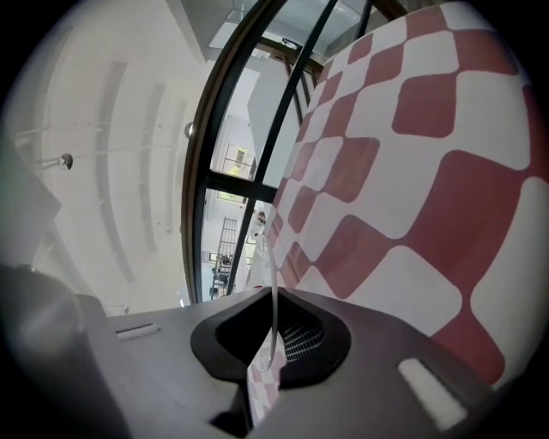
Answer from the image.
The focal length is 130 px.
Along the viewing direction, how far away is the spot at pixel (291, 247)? 24.2 centimeters.
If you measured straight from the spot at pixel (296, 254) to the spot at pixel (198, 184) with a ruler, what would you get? 36.2 centimeters.
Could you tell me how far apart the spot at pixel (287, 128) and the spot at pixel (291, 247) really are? 189.0 centimeters.
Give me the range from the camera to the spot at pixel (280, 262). 27.4 centimeters.
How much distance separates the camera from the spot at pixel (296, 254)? 22.3 centimeters.
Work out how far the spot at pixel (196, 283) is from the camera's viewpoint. 57.6 centimeters.
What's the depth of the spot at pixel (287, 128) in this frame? 155.5 centimeters.
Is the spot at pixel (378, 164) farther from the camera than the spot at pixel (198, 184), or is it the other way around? The spot at pixel (198, 184).
